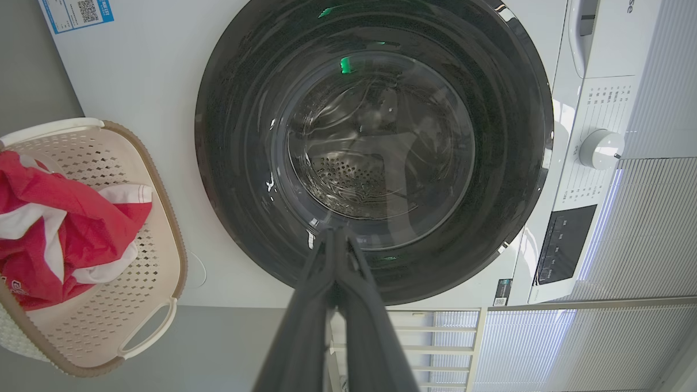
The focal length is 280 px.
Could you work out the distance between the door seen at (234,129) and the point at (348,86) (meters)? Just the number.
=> 0.160
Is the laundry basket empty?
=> No, there are red and white clothes in it.
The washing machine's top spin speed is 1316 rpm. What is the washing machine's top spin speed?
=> 1316 rpm
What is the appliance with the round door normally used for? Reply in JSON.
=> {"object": "washing machine", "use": "washing clothes"}
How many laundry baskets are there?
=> There is one laundry basket.
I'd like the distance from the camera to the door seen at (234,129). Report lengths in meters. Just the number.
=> 0.348
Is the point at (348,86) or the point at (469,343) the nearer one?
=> point at (348,86)
